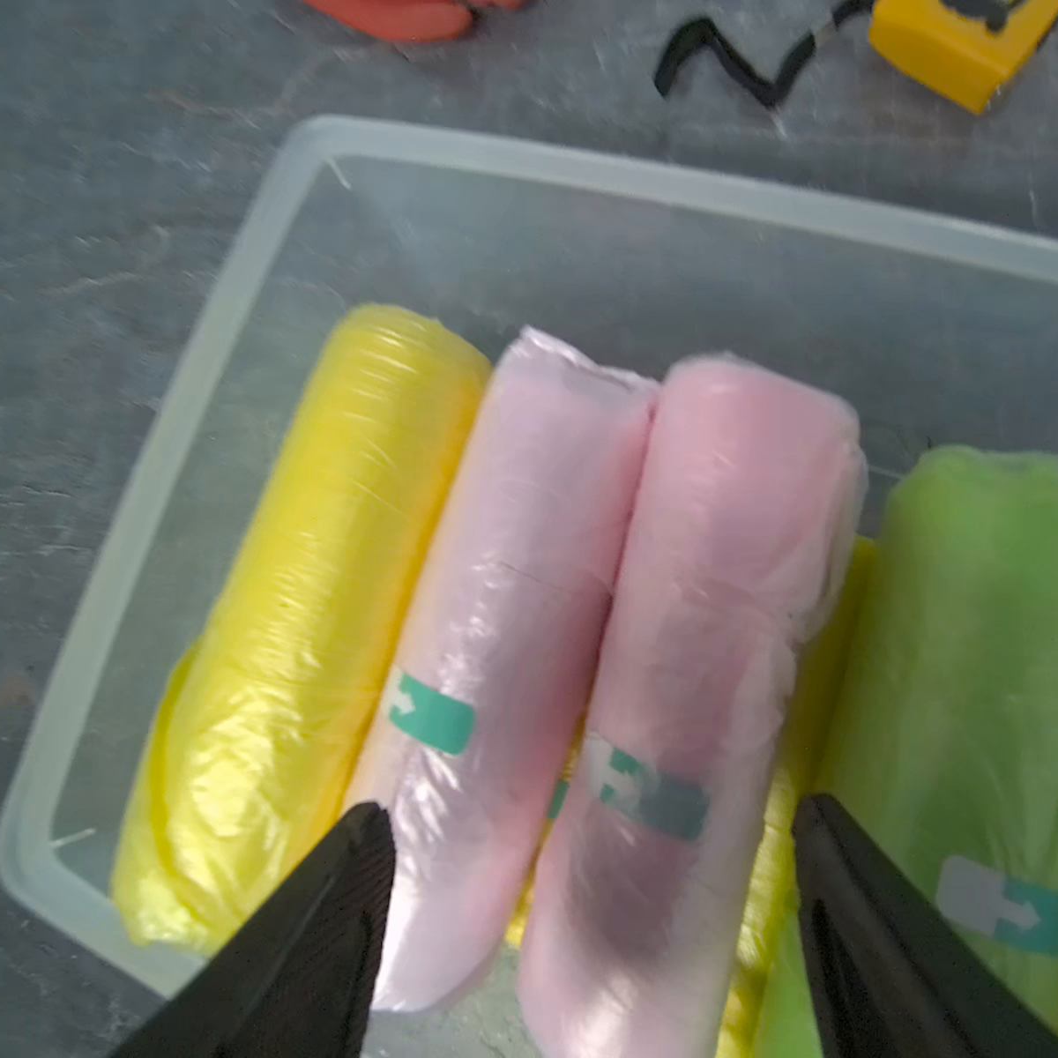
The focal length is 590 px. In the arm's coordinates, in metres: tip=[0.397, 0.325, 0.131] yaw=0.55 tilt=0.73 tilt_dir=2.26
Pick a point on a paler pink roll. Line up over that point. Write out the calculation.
Paler pink roll: pixel (514, 587)
Where the gripper would land: (606, 815)
Offset right in the picture ≈ -0.021 m
Offset up in the picture ≈ 0.044 m
Picture right, in the arm's axes = (cos(yaw), sin(yaw)) = (cos(0.55), sin(0.55)) = (0.853, 0.523)
Picture up, in the arm's axes = (-sin(yaw), cos(yaw)) = (-0.523, 0.853)
Move = offset right · picture right + offset up · picture up = -0.021 · (0.853, 0.523) + 0.044 · (-0.523, 0.853) = (-0.041, 0.027) m
Goal = tip + move = (0.397, 0.325) + (-0.041, 0.027) = (0.356, 0.352) m
Distance to move = √((-0.041)² + 0.027²) = 0.049 m
Lined up already (within 0.02 m)? 0.049 ≥ 0.02, so no
